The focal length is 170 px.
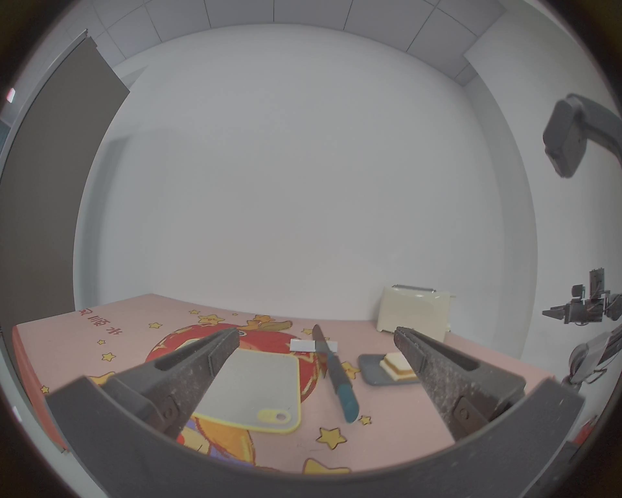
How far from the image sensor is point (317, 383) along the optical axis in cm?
15.9

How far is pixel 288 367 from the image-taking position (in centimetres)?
18.0

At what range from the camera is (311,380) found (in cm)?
16.4
